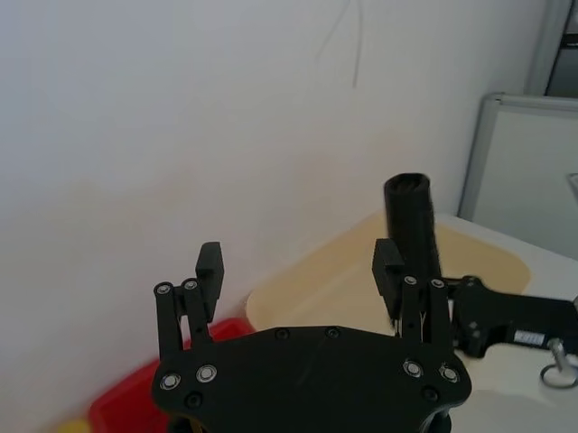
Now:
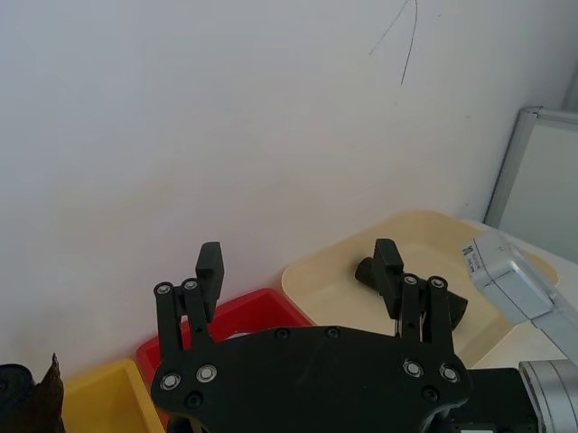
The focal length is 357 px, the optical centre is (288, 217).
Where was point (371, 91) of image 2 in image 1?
[322, 99]
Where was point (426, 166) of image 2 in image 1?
[392, 167]
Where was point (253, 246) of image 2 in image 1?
hidden
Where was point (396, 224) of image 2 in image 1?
[366, 230]
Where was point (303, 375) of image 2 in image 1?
on the gripper
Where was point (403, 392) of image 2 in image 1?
on the gripper
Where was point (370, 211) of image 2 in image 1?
[337, 221]
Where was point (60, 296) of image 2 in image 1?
out of view
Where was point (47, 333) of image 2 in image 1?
out of view
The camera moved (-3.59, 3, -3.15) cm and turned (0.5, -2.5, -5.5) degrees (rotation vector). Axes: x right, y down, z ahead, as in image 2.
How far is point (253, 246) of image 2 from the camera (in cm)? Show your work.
Match in image 1: hidden, so can't triangulate
Depth ≈ 46.1 cm
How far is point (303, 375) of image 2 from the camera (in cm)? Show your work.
Match in image 1: it moves with the camera, so can't triangulate
Depth ≈ 10.5 cm
